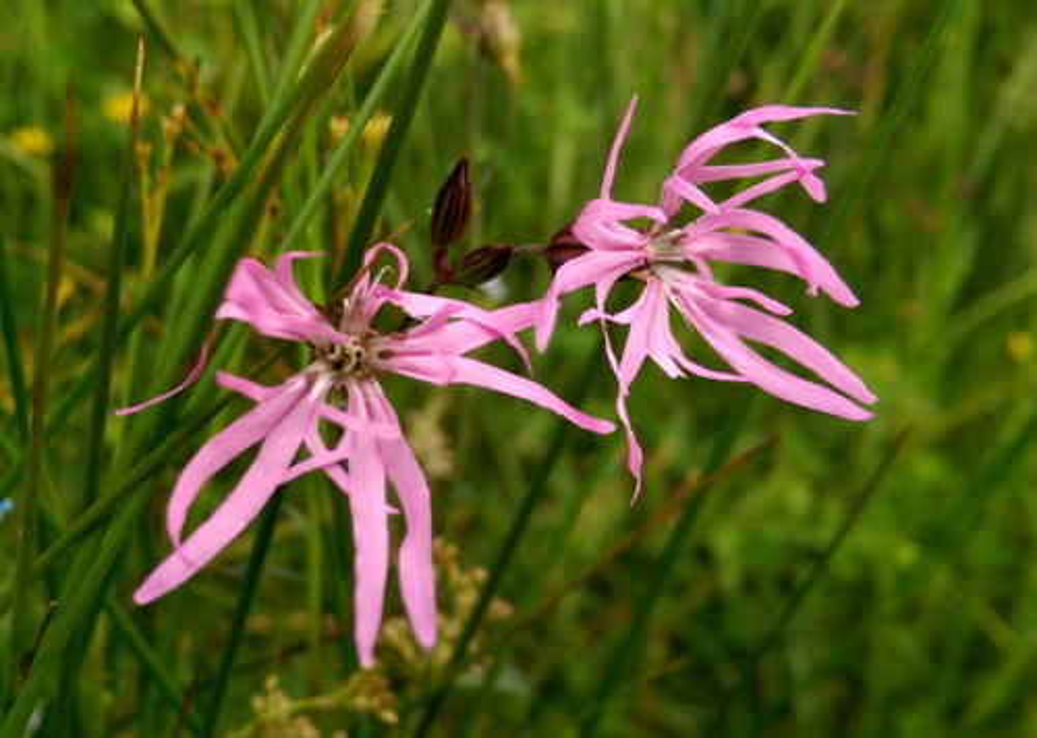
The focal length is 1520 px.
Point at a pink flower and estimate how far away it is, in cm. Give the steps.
Position in the image: (357, 428)
Endpoints: (146, 602), (436, 299)
Apparent size = √((436 − 146)² + (602 − 299)²) = 419 px
Actual size ≈ 3.4 cm
Depth = focal length × actual size / apparent size = 1520 × 3.4 / 419 = 12.3 cm
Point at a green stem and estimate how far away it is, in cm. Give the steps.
Position in the image: (113, 301)
Endpoints: (88, 504), (142, 40)
Apparent size = √((142 − 88)² + (504 − 40)²) = 467 px
Actual size ≈ 3.9 cm
Depth = focal length × actual size / apparent size = 1520 × 3.9 / 467 = 12.7 cm
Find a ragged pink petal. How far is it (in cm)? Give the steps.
Position in the image: (415, 531)
Endpoints: (376, 386), (430, 649)
Apparent size = √((430 − 376)² + (649 − 386)²) = 268 px
Actual size ≈ 2.1 cm
Depth = focal length × actual size / apparent size = 1520 × 2.1 / 268 = 11.9 cm
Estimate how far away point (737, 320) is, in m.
0.14
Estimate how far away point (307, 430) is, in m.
0.12
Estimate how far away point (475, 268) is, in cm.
13.7
